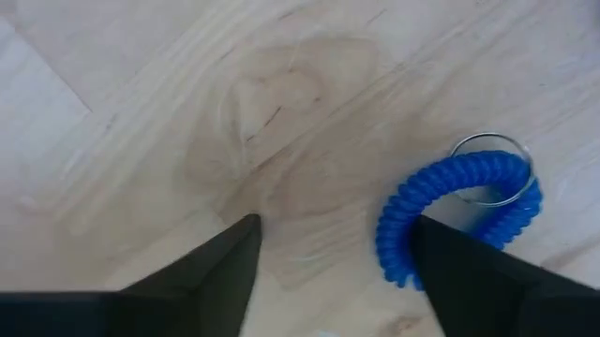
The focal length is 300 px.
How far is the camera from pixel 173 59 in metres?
0.085

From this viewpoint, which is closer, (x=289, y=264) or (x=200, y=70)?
(x=200, y=70)

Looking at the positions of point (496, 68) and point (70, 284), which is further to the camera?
point (70, 284)

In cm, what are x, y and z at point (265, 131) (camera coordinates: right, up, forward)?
(-1.1, 1.2, 9.2)

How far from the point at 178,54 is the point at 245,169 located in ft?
0.125

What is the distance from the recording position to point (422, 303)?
112 millimetres

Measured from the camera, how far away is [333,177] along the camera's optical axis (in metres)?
0.096

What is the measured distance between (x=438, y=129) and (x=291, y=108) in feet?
0.148

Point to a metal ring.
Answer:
[488,134]

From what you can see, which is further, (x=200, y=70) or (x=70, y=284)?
(x=70, y=284)

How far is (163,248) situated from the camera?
104 millimetres

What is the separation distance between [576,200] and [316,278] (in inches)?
3.55

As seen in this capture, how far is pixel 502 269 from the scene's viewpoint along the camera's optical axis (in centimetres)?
6.5

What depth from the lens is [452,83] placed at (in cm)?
8.8

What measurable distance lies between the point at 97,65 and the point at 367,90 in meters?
0.078

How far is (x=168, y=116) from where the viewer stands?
0.090 metres

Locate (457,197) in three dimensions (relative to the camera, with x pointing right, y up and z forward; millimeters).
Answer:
(50, -9, 98)

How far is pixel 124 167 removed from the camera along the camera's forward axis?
0.095 metres
